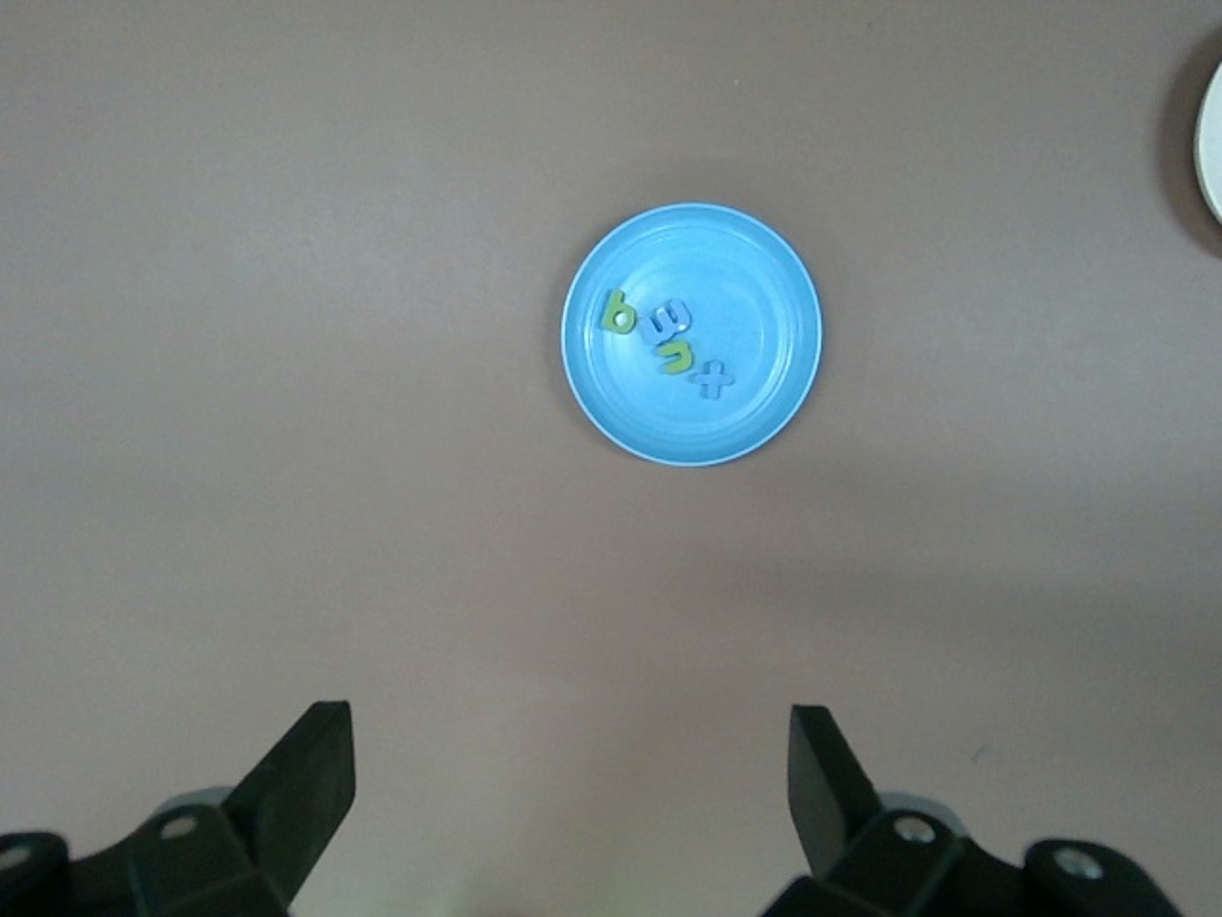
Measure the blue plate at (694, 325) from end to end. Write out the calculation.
Real size ≈ 19.9 cm
Opposite edges: (691, 203), (691, 465)
Size in pixels = 465 − 203 = 262 px
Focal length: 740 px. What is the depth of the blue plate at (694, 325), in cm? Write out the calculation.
Distance = focal length × real size ÷ size in pixels = 740 × 19.9 ÷ 262 = 56.2 cm
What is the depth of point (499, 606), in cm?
63.1
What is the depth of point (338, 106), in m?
0.572
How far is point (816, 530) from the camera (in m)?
0.613
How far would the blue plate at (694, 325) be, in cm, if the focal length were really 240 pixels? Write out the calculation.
Distance = focal length × real size ÷ size in pixels = 240 × 19.9 ÷ 262 = 18.2 cm
